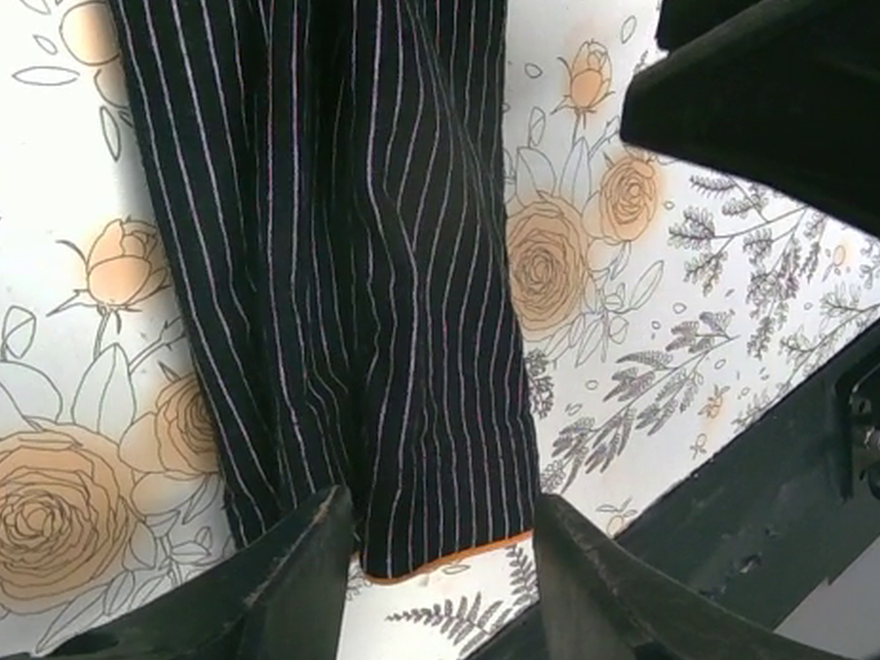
**Does reaching the striped fabric at [316, 92] mean moving the hand left or right? Reply in plain English.**
It's left for the striped fabric at [316, 92].

**right shift needed to reach the fern-print table cover at [37, 482]? (Y/N)**
N

